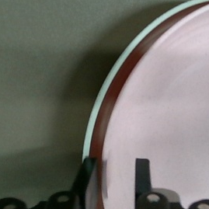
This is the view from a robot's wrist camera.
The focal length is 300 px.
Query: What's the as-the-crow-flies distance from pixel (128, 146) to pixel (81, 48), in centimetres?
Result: 6.5 centimetres
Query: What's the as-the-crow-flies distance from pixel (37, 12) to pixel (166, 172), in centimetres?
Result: 12.8 centimetres
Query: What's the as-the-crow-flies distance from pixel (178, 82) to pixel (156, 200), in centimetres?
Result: 9.0 centimetres
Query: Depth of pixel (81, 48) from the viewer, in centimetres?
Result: 17.8 centimetres
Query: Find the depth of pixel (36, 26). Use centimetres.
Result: 16.6 centimetres
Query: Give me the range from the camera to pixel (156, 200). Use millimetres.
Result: 120 millimetres
